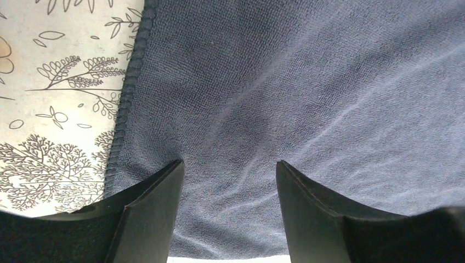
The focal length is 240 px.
Prompt: Work out how far left or right the dark grey-blue cloth towel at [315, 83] is from the claw.
Response: right by 2.0 inches

Prompt: Teleop check — nudging the hand 0.6 inches forward, would it still be short of the dark grey-blue cloth towel?
Response: yes

Prompt: Could you estimate how far the floral-print covering is from the fingertips of the gripper?
Response: roughly 4.1 inches

